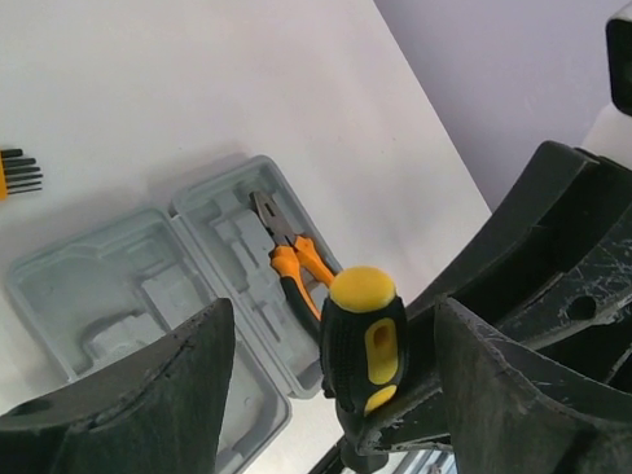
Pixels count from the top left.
**Question:** What distance separates pixel (378, 127) from the camera, in cm?
**Answer:** Its depth is about 65.2 centimeters.

**Question:** distance pixel (378, 127) and pixel (137, 137)
Answer in cm.
**Answer:** About 32.7 centimeters.

**Question:** From the camera, how far is pixel (192, 389), in cm?
**Answer:** The camera is 10.6 centimeters from pixel (192, 389).

**Question:** how much behind pixel (554, 231) is pixel (249, 236)
Answer in cm.
**Answer:** Approximately 26.7 centimeters.

**Question:** Which would the camera see as farther away: pixel (420, 288) or pixel (137, 137)?
**Answer:** Pixel (420, 288) is further away.

**Question:** Where along the depth axis is pixel (106, 99), counting from the camera, in cm?
**Answer:** The camera is 42.0 centimeters from pixel (106, 99).

